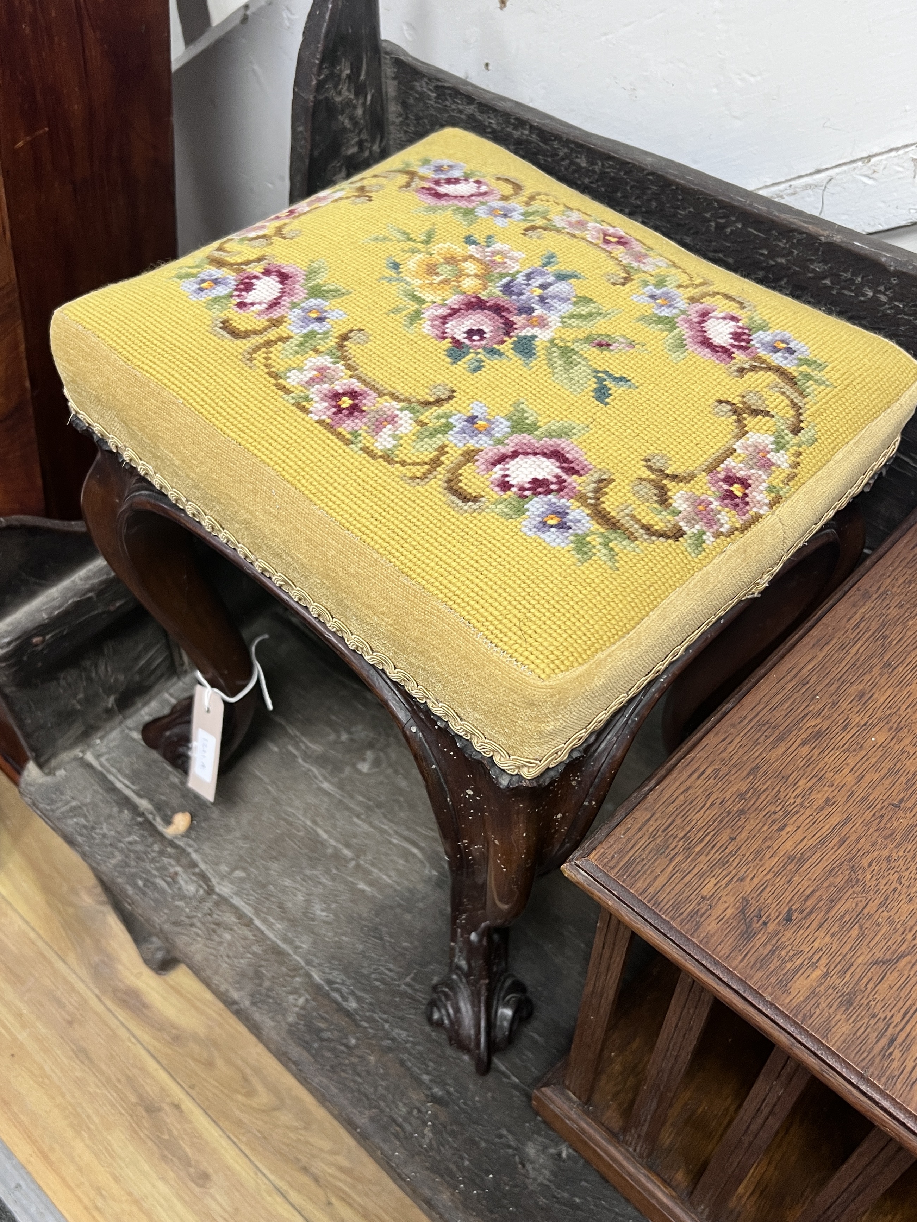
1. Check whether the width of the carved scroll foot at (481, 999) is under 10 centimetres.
yep
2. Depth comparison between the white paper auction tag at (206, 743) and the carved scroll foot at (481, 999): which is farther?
the white paper auction tag
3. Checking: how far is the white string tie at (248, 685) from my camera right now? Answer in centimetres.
102.4 centimetres
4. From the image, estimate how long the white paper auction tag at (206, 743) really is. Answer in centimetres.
7.4 centimetres
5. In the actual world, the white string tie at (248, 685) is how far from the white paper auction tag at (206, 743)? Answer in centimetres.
5.3 centimetres
